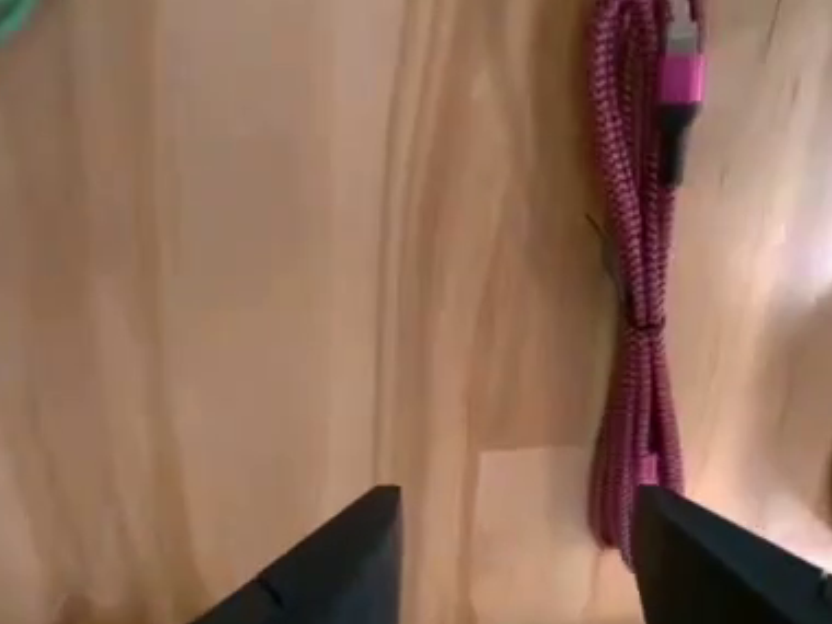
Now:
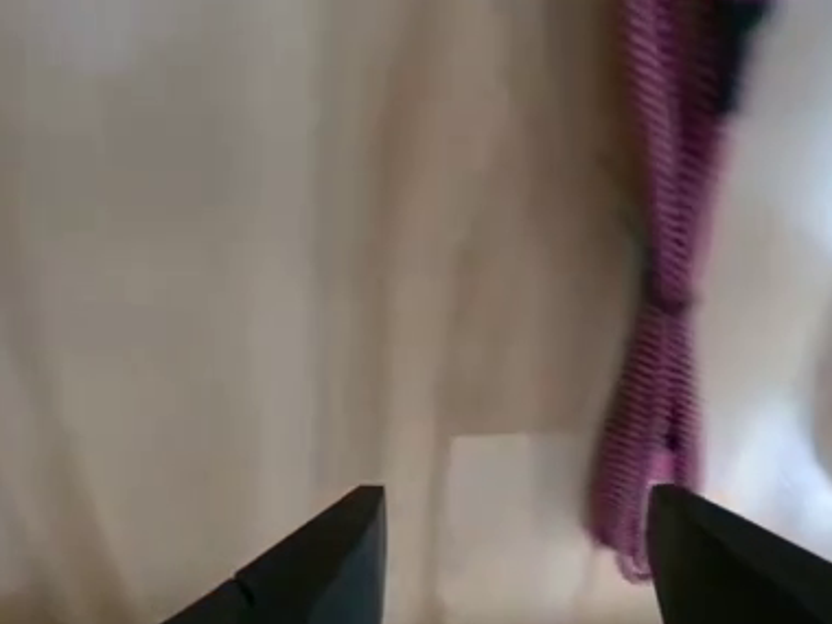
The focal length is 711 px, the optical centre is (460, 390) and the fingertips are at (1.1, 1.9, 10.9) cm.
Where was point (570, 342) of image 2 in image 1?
[569, 365]
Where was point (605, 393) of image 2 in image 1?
[600, 409]
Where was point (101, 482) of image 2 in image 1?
[199, 500]
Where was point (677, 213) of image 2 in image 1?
[645, 246]
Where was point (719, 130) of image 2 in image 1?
[669, 193]
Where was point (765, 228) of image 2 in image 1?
[709, 273]
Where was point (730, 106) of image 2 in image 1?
[674, 178]
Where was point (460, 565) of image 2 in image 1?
[489, 574]
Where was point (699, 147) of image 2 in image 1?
[656, 199]
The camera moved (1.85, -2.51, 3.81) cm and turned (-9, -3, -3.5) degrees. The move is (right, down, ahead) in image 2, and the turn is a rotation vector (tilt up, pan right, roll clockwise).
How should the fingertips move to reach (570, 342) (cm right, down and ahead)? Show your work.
In image 1: (569, 365)
Lens distortion: small
Without the rotation = (569, 365) rotated by (9, 3, 3.5) degrees = (615, 259)
Shift in y = 259 - 342 = -83 px
Pixels from centre = 259 - 390 = -131 px
Depth = (focal length × move down - pixels from centre × move ahead) / shift = (711 × (-2.51) - (-131) × 3.81) / (-83) = (-1784.61 - (-499.11)) / (-83) = -1285.5 / (-83) = 15.5 cm
Right of the camera = (x - centre x) × depth / focal length = (570 - 460) × 15.5 / 711 = 2.4 cm
Down from the camera = (y - centre y) × depth / focal length = (342 - 390) × 15.5 / 711 = -1.0 cm
Offset = (right, down, depth) - fingertips = (2.4, -1.0, 15.5) - (1.1, 1.9, 10.9) = (1.3, -2.9, 4.6) cm
Between the fingers? no
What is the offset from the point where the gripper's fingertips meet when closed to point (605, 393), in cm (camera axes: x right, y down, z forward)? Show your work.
In image 1: (600, 409)
Lens distortion: small
Without the rotation = (600, 409) rotated by (9, 3, 3.5) degrees = (642, 306)
Shift in y = 306 - 393 = -87 px
Pixels from centre = 306 - 390 = -84 px
Depth = (focal length × move down - pixels from centre × move ahead) / shift = (711 × (-2.51) - (-84) × 3.81) / (-87) = (-1784.61 - (-320.04)) / (-87) = -1464.57 / (-87) = 16.8 cm
Right of the camera = (x - centre x) × depth / focal length = (605 - 460) × 16.8 / 711 = 3.4 cm
Down from the camera = (y - centre y) × depth / focal length = (393 - 390) × 16.8 / 711 = 0.1 cm
Offset = (right, down, depth) - fingertips = (3.4, 0.1, 16.8) - (1.1, 1.9, 10.9) = (2.3, -1.8, 5.9) cm
Between the fingers? no
